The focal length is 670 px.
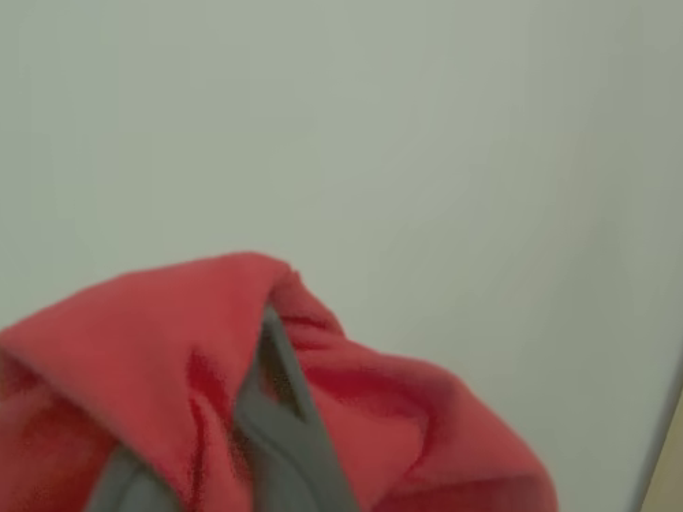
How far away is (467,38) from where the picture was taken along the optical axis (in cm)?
72.2

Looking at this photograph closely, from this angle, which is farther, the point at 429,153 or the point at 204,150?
the point at 429,153

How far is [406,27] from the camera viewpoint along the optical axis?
2.204 feet

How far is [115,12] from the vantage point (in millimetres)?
497

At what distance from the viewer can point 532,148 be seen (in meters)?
0.803

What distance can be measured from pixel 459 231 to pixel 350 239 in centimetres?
14.5

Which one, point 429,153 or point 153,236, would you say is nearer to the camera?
point 153,236

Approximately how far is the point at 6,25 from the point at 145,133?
0.436 ft

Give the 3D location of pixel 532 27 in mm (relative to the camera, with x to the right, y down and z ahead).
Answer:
(199, -243, 772)

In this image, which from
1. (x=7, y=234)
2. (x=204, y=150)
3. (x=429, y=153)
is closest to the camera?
(x=7, y=234)

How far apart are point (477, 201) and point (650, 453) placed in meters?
0.607

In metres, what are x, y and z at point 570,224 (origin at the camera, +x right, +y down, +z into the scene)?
(0.268, -0.036, 0.858)

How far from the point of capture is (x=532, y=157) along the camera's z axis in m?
0.804

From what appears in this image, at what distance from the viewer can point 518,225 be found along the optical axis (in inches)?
31.63

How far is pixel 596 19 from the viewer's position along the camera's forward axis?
824 mm

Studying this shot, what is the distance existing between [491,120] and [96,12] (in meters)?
0.438

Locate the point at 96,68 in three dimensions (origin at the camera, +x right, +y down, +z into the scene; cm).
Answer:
(-19.0, -14.8, 49.8)

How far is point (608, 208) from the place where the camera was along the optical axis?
0.898m

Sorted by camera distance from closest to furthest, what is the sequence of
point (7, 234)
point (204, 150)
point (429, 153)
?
point (7, 234) < point (204, 150) < point (429, 153)

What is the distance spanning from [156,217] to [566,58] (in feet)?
1.685

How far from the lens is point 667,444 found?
1.095 m
